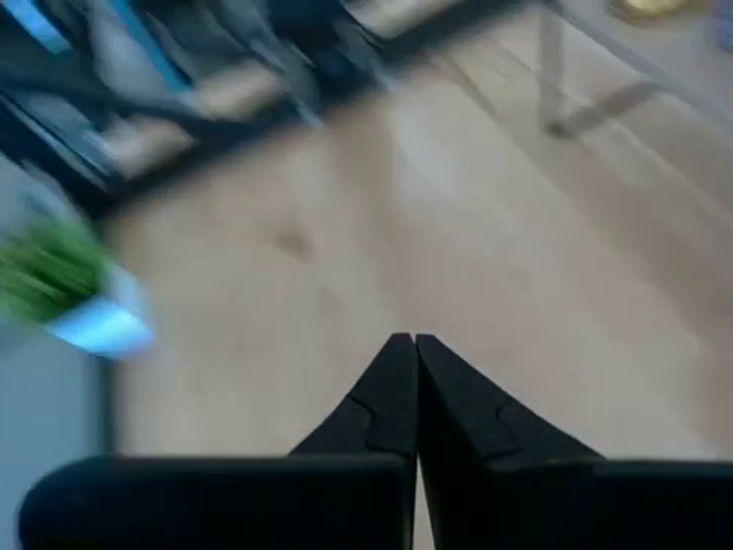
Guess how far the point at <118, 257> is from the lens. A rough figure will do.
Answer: 62 centimeters.
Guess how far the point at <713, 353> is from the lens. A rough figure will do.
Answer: 35 centimeters.
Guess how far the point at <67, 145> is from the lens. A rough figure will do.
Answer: 60 centimeters.
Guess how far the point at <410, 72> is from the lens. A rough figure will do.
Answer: 64 centimeters.
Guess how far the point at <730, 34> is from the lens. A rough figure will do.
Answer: 28 centimeters.
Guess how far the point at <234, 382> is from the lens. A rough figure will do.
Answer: 46 centimeters.
